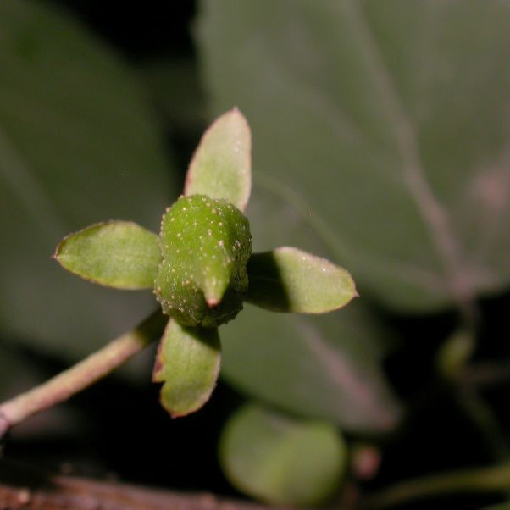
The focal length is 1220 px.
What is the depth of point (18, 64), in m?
0.12
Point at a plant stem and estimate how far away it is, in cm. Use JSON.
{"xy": [457, 484], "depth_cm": 10.7}
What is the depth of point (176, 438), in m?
0.13
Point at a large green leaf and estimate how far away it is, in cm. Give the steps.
Position in the image: (308, 342)
Opposite edges: (249, 203), (354, 430)
Apparent span = √((354 - 249)² + (430 - 203)²) = 250 px
Actual span ≈ 2.1 cm
Depth = focal length × actual span / apparent span = 1220 × 2.1 / 250 = 10.2 cm
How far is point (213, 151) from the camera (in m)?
0.08
